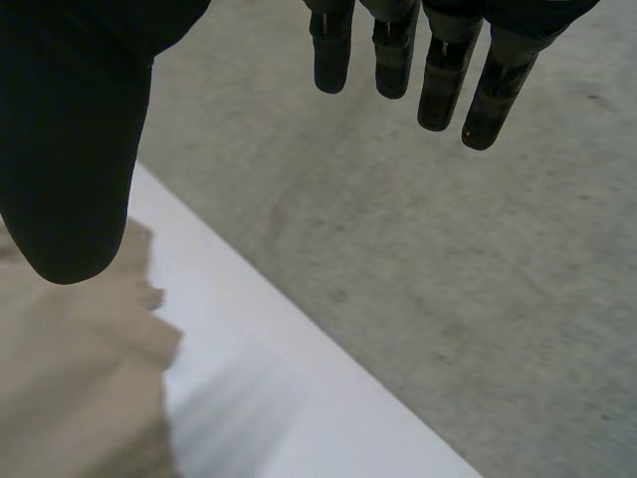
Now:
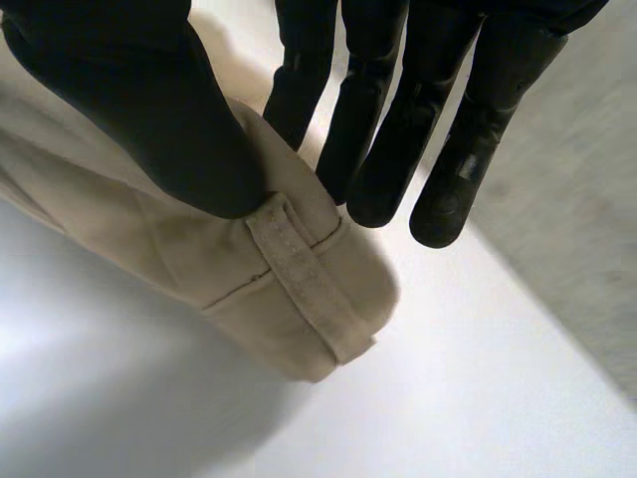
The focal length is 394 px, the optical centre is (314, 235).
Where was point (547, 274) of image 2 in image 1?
[390, 364]
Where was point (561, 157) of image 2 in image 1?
[381, 265]
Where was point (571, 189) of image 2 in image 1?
[393, 290]
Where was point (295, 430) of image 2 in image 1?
out of view
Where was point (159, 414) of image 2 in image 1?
out of view
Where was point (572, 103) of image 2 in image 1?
[380, 221]
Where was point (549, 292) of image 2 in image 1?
[395, 379]
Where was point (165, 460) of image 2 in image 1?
out of view
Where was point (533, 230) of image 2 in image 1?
[372, 327]
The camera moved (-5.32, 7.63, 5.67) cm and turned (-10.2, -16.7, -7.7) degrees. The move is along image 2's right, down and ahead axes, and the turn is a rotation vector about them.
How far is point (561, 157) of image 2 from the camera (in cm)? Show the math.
Same point in image 1: (381, 265)
Lens distortion: small
With the camera's turn undone = (381, 265) rotated by (10.2, 16.7, 7.7) degrees = (509, 212)
Shift in y = 212 - 157 = 55 px
Pixels from centre = 212 - 235 = -23 px
Depth = (focal length * move down - pixels from centre * move ahead) / shift = (394 * 7.63 - (-23) * 5.67) / 55 = (3006.22 - (-130.41)) / 55 = 3136.63 / 55 = 57.0 cm
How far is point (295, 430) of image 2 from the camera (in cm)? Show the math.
Same point in image 1: out of view, so can't triangulate
Depth: about 30.0 cm
